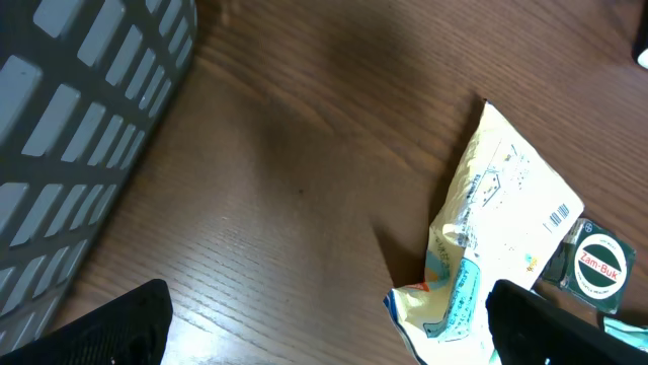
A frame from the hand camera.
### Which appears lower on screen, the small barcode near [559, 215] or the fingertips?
The fingertips are lower in the 2D image.

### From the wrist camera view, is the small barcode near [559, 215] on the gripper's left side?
Nope

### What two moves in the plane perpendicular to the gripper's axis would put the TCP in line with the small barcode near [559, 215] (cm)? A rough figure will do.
It's 19 centimetres right and 7 centimetres down.

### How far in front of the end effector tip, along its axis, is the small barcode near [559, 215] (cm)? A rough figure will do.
Looks like 16 centimetres.

